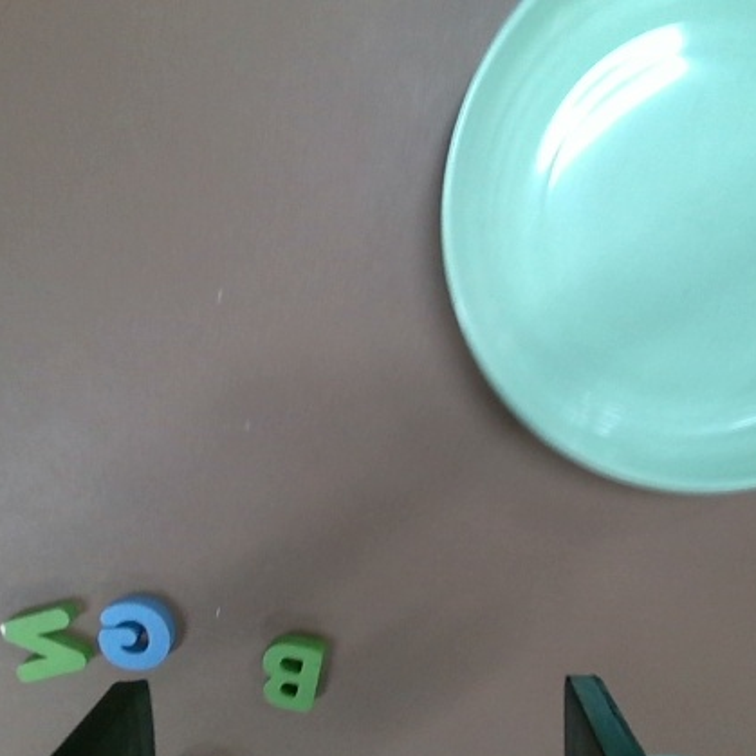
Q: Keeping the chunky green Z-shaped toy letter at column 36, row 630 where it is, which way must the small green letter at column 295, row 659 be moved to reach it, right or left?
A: left
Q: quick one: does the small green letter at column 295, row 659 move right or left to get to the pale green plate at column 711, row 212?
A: right
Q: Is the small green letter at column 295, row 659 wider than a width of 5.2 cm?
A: no
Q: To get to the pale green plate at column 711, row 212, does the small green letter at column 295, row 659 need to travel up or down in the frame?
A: up
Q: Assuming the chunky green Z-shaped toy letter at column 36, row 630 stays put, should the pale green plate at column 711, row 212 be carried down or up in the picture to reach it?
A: down
